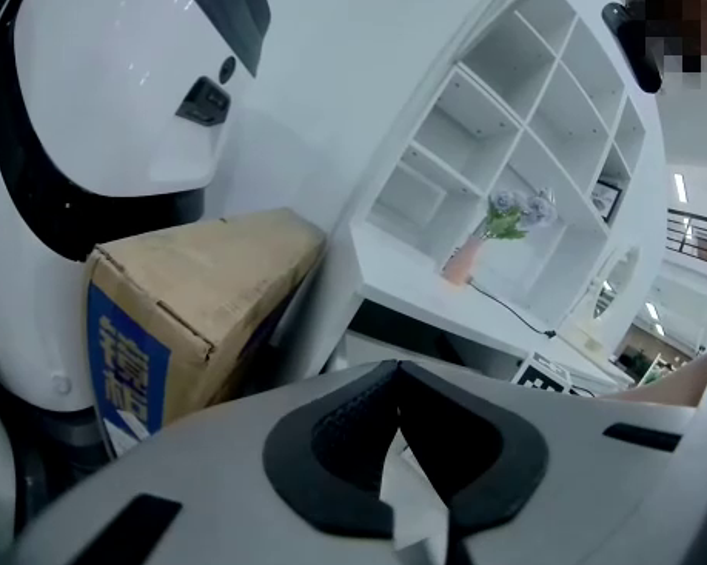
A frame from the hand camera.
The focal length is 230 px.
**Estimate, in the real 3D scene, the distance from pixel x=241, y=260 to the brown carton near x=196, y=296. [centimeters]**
Somewhere around 10.5 centimeters.

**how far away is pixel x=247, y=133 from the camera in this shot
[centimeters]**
It's roughly 66.9 centimeters from the lens.

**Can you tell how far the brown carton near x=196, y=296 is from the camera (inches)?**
About 8.3 inches.

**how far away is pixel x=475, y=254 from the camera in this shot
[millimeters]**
I'd estimate 521 millimeters.

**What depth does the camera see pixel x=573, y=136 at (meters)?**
Estimated at 0.604 meters.

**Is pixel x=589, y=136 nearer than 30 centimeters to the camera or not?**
no

